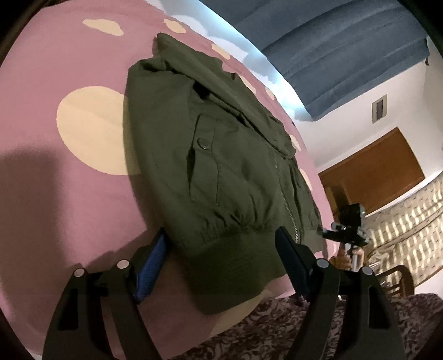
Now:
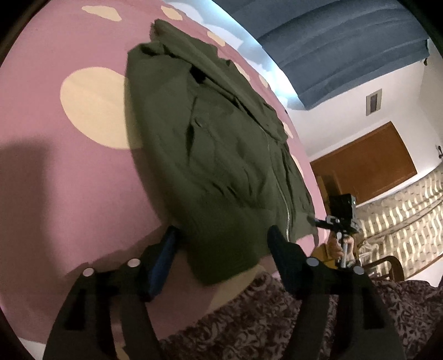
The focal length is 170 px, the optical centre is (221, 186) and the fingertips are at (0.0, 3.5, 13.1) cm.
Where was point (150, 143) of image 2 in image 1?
[148, 168]
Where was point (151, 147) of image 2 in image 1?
[149, 173]
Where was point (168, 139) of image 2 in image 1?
[167, 163]
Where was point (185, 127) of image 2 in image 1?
[186, 150]
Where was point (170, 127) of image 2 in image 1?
[171, 150]
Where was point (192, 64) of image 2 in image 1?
[195, 80]
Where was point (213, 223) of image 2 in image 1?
[215, 253]
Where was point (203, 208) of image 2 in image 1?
[204, 240]
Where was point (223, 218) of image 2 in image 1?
[225, 247]
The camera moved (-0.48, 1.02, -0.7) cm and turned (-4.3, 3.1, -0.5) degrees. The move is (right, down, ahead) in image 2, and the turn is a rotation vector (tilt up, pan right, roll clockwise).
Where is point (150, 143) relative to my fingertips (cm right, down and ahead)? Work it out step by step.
Match in image 1: (148, 168)
Lens distortion: too large to triangulate
Depth by eye ≈ 11.4 cm
Right of the camera ≈ -5.2 cm
Down from the camera ≈ -3.1 cm
Offset = (right, down, depth) - fingertips = (-5.2, -3.1, 11.4) - (0.0, 3.5, 13.1) = (-5.2, -6.6, -1.7) cm
Between the fingers? no
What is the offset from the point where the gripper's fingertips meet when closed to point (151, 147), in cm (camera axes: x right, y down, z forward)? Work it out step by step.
Match in image 1: (149, 173)
Lens distortion: too large to triangulate
Depth by eye ≈ 11.4 cm
Right of the camera ≈ -5.1 cm
Down from the camera ≈ -2.8 cm
Offset = (right, down, depth) - fingertips = (-5.1, -2.8, 11.4) - (0.0, 3.5, 13.1) = (-5.1, -6.3, -1.7) cm
Between the fingers? no
